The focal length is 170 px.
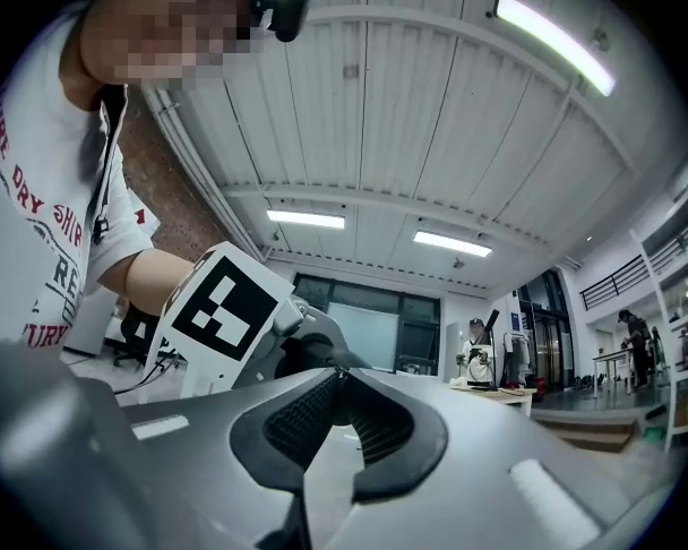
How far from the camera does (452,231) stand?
2356 mm

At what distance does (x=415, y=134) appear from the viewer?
4.633 ft

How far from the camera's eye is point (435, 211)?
203.1 cm

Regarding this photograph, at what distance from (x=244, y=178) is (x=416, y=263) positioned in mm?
3382

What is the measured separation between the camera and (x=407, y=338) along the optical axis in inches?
137.43

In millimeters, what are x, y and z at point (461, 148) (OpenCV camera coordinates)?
(1235, -1344, 1387)

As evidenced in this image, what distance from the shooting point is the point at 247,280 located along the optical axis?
0.09 meters

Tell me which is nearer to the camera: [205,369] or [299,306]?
[205,369]

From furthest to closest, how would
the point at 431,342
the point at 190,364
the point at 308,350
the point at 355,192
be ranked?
the point at 431,342, the point at 355,192, the point at 308,350, the point at 190,364

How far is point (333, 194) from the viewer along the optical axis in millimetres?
2171

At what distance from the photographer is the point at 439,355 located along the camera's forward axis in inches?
123.64

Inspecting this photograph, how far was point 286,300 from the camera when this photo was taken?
0.393 feet

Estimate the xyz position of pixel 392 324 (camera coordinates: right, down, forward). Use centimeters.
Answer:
(107.3, 109.1, 365.1)

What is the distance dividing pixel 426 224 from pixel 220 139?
316.9 centimetres

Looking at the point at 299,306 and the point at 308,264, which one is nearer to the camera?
the point at 299,306

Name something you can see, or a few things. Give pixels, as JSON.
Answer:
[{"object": "ceiling", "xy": [432, 125]}]

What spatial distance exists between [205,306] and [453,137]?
2.23 meters

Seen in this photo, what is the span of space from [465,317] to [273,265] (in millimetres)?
4685
